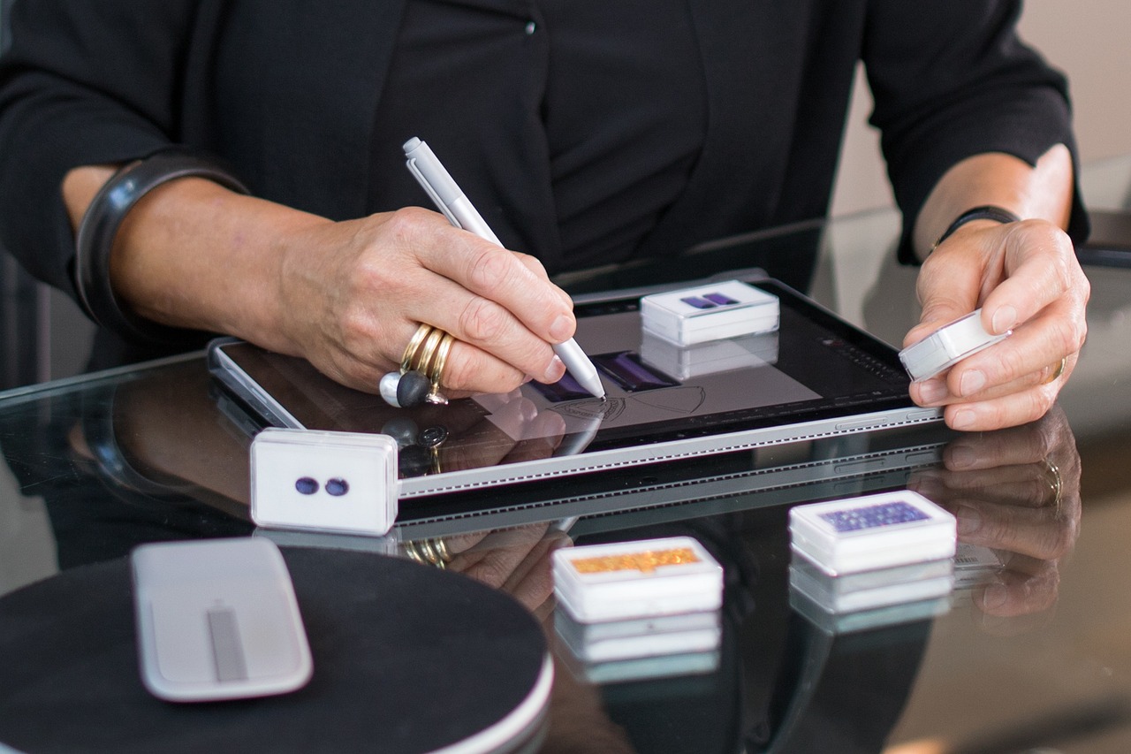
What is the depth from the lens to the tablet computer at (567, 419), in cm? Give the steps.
Edge pixels: (272, 424), (885, 346)
Physical size across the view ~ 26.9 cm
Apparent size = sqrt((885 - 272)**2 + (424 - 346)**2) = 618 px
Focal length ~ 2920 px
Distance = focal length * physical size / apparent size = 2920 * 26.9 / 618 = 127.1 cm
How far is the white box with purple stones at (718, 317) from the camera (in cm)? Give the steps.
Edge pixels: (642, 325), (779, 301)
Physical size across the view ~ 6.6 cm
Apparent size = sqrt((779 - 642)**2 + (325 - 301)**2) = 139 px
Distance = focal length * physical size / apparent size = 2920 * 6.6 / 139 = 138.6 cm
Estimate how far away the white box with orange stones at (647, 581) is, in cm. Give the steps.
Edge pixels: (554, 588), (722, 571)
Physical size across the view ~ 6.3 cm
Apparent size = sqrt((722 - 554)**2 + (588 - 571)**2) = 169 px
Distance = focal length * physical size / apparent size = 2920 * 6.3 / 169 = 108.9 cm
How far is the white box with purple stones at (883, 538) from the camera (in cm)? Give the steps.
Edge pixels: (791, 544), (956, 520)
Physical size across the view ~ 6.5 cm
Apparent size = sqrt((956 - 791)**2 + (544 - 520)**2) = 167 px
Distance = focal length * physical size / apparent size = 2920 * 6.5 / 167 = 113.7 cm
